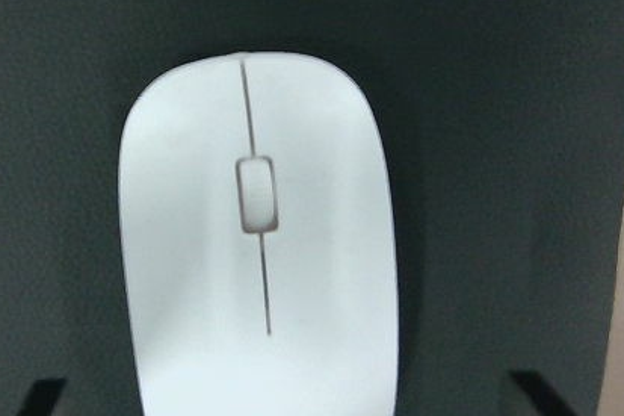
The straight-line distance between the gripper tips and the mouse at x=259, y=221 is 0.045 m.
